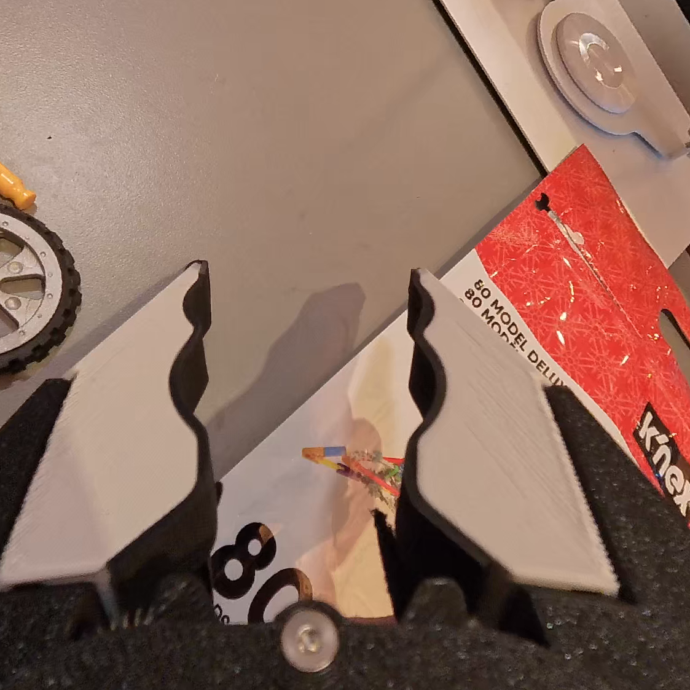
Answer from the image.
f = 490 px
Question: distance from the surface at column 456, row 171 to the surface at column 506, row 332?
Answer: It's about 7.5 centimetres.

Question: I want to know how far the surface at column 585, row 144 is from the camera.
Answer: Roughly 26.6 centimetres from the viewpoint.

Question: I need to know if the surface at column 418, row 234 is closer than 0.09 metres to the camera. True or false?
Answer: false

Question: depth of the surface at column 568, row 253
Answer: That's 23.0 centimetres.

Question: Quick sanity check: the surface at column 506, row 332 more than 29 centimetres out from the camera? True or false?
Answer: false

